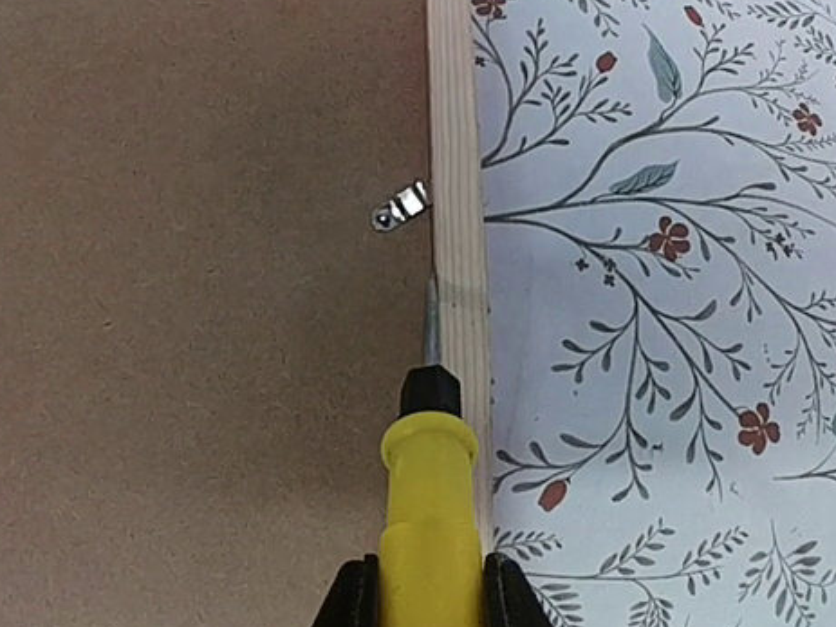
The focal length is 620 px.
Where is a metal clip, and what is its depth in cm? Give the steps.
Location: (407, 205)
Endpoints: (373, 227), (427, 191)
Size in pixels = √((427 − 373)² + (227 − 191)²) = 65 px
Real size ≈ 1.9 cm
Depth = focal length × real size ÷ size in pixels = 620 × 1.9 ÷ 65 = 18.1 cm
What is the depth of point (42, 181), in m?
0.173
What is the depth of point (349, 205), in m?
0.180
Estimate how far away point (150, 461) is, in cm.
16.3
